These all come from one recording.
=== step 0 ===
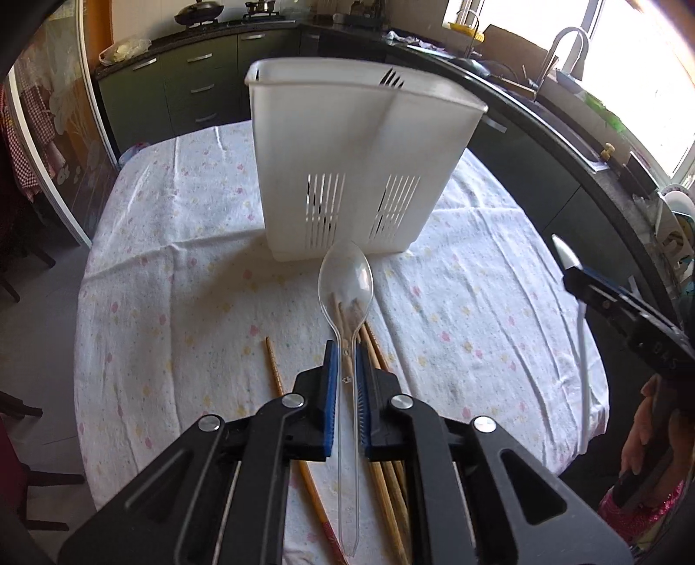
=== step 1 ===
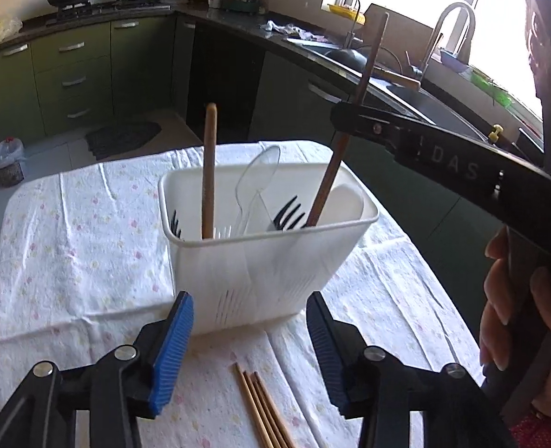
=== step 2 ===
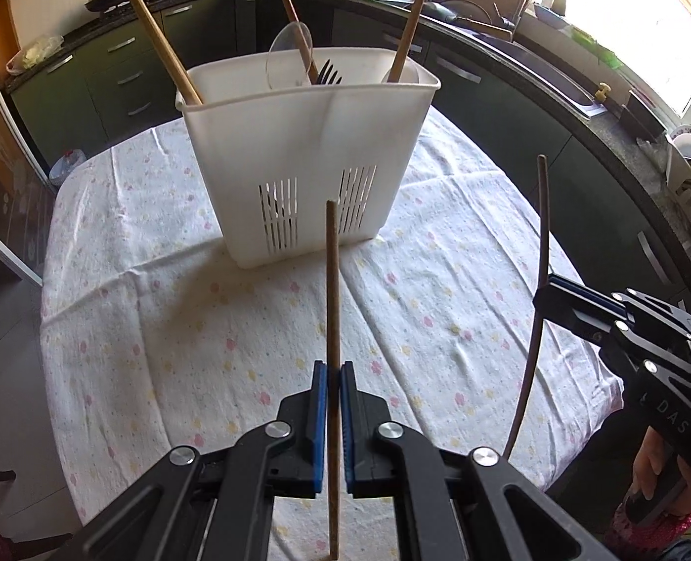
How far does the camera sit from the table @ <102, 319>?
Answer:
I'd estimate 8.2 inches.
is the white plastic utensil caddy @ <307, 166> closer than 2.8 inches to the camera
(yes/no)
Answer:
No.
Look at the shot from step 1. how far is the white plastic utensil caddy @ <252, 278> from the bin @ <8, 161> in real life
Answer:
They're about 65.7 inches apart.
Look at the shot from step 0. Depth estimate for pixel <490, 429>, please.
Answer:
Its depth is about 2.4 inches.
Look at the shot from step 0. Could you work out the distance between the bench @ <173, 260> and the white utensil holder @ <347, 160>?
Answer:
Roughly 7.3 inches in a straight line.
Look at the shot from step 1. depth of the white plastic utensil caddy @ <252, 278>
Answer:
Close to 7.6 inches.
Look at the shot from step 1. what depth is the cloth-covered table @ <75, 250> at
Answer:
The cloth-covered table @ <75, 250> sits about 10.9 inches away.
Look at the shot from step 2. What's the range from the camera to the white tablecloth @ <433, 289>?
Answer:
Around 10.4 inches.
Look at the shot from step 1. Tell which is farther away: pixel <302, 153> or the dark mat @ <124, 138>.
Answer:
The dark mat @ <124, 138> is further away.
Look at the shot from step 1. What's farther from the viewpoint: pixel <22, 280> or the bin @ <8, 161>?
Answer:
The bin @ <8, 161> is the farther one.
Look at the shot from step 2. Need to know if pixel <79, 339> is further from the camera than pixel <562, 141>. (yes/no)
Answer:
No.
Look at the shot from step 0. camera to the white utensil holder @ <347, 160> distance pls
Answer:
The depth is 5.8 inches.
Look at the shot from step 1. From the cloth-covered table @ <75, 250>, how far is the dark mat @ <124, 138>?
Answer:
The distance is about 61.6 inches.
